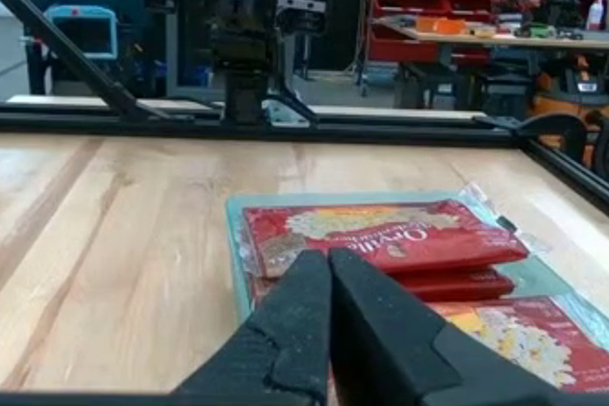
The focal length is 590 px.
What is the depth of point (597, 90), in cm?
315.1
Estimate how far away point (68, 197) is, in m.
0.569
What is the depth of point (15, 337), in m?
0.370
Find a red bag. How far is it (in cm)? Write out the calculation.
Location: (413, 237)
Endpoints: (252, 243), (510, 234)
Apparent size = sqrt((510 - 252)^2 + (243 - 234)^2) = 258 px
Physical size: about 16.1 cm
Distance = focal length * physical size / apparent size = 590 * 16.1 / 258 = 36.8 cm
